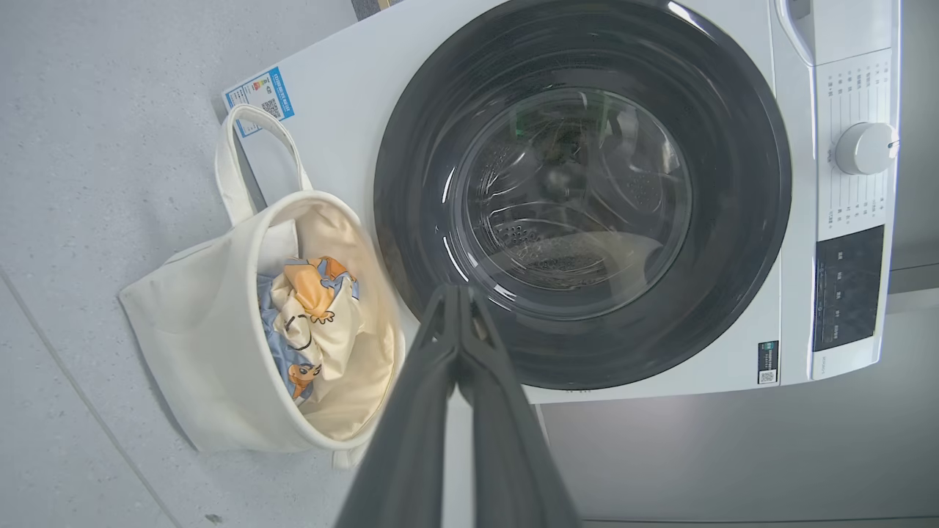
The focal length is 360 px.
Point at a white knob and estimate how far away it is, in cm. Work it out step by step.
Pixel: (866, 151)
Endpoints: (867, 122), (867, 174)
Span in pixels = 174 − 122 = 52 px
True span ≈ 5.4 cm
Distance from the camera = focal length × true span / span in pixels = 360 × 5.4 / 52 = 37.4 cm
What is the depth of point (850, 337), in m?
0.446
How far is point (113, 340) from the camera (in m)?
0.390
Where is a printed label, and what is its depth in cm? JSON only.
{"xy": [262, 92], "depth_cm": 51.8}
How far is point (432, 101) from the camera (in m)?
0.435
